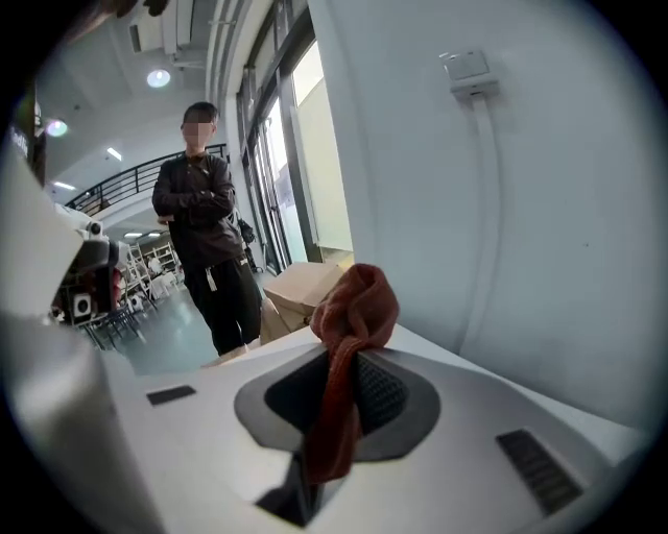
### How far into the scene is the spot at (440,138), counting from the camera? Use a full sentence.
Seen from the camera, the spot at (440,138) lies at a depth of 21.6cm.

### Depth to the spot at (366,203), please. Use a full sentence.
In camera coordinates, the spot at (366,203) has a depth of 40.3cm.

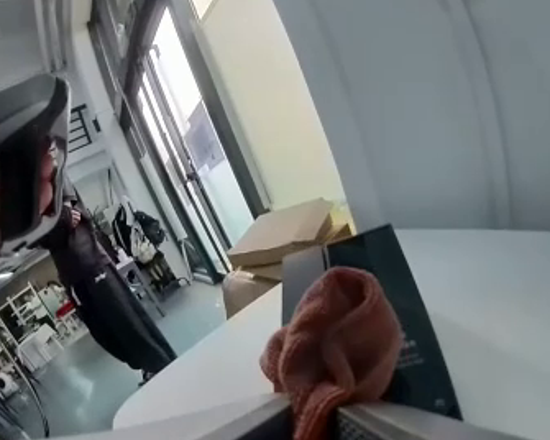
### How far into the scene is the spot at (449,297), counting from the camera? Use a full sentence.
Seen from the camera, the spot at (449,297) lies at a depth of 24.1cm.

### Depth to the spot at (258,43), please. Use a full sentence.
In camera coordinates, the spot at (258,43) has a depth of 110.2cm.

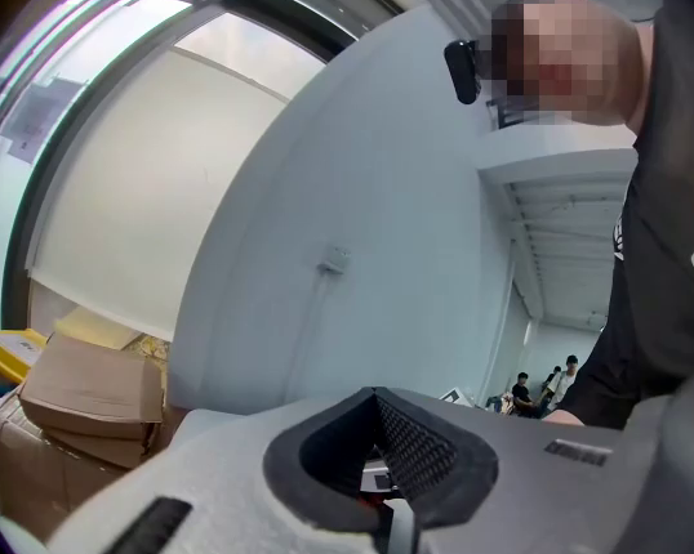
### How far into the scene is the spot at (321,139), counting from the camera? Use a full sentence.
Seen from the camera, the spot at (321,139) lies at a depth of 60.7cm.

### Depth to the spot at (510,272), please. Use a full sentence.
In camera coordinates, the spot at (510,272) has a depth of 164.2cm.

